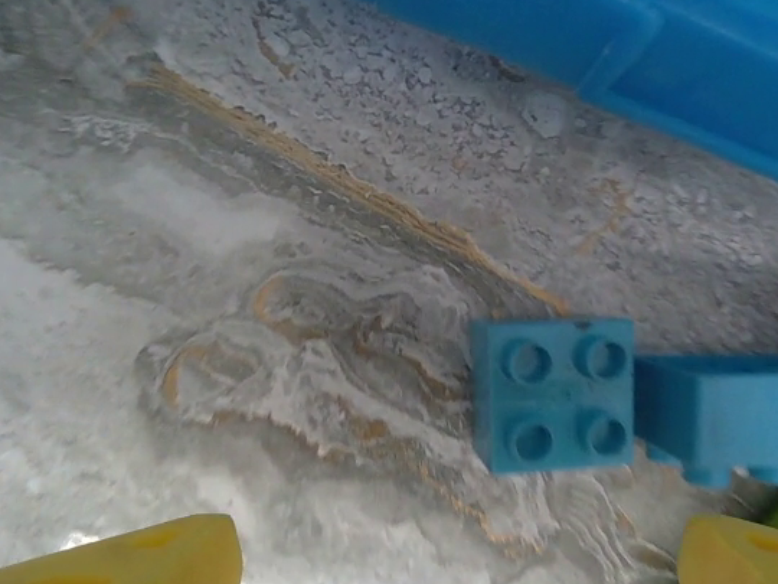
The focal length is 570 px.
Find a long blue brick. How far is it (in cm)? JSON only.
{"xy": [768, 417], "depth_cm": 11.3}
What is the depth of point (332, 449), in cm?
13.1
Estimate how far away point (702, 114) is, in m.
0.107
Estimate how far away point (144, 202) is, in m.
0.120
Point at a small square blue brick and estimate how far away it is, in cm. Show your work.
Location: (552, 394)
Opposite edges: (474, 398), (632, 391)
Span in pixels = sqrt((632 - 474)**2 + (398 - 391)**2) = 158 px
Actual span ~ 3.4 cm
Depth = focal length * actual span / span in pixels = 570 * 3.4 / 158 = 12.3 cm
